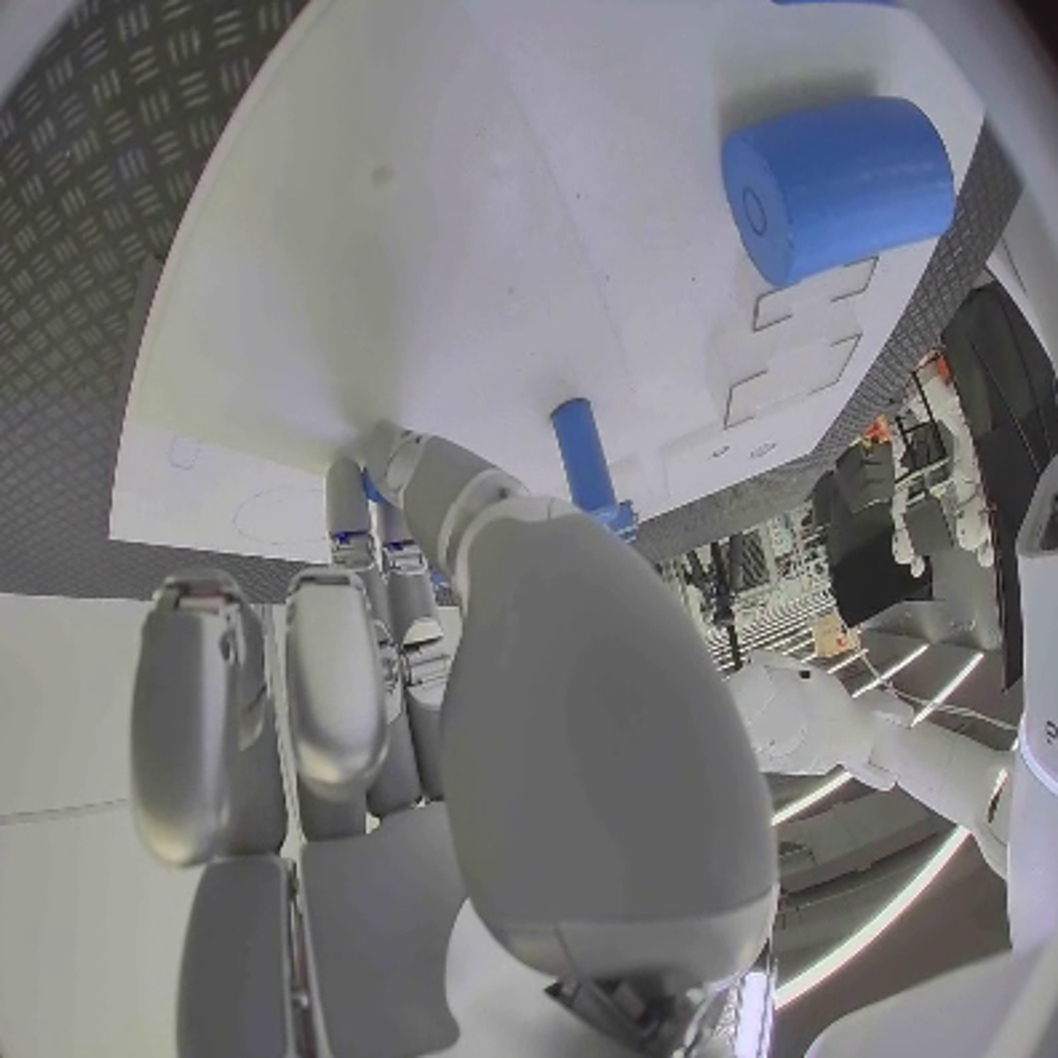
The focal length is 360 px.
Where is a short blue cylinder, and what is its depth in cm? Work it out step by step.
Location: (575, 423)
Edges: (569, 401), (597, 509)
Apparent size = √((597 − 569)² + (509 − 401)²) = 112 px
Actual size ≈ 3.7 cm
Distance = focal length × actual size ÷ apparent size = 360 × 3.7 ÷ 112 = 11.9 cm
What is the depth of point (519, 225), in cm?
7.1
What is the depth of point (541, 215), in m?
0.069
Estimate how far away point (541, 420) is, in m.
0.147
